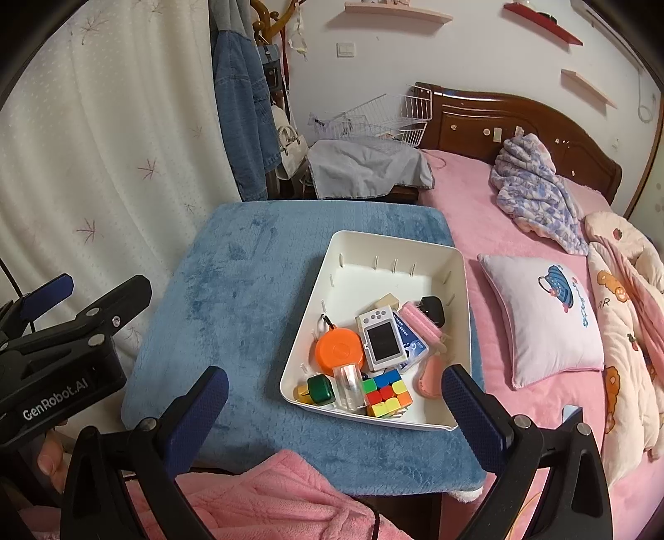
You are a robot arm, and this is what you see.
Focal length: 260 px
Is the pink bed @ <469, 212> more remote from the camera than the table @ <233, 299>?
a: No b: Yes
b
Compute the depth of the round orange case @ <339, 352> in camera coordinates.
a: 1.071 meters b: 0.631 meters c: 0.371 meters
c
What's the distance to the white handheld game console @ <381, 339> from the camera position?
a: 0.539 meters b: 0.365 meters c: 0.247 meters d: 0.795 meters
b
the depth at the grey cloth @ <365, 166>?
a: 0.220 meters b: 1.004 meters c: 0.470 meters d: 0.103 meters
b
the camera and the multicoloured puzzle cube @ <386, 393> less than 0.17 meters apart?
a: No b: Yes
a
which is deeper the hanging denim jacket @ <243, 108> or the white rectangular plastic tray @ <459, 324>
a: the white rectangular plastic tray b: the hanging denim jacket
b
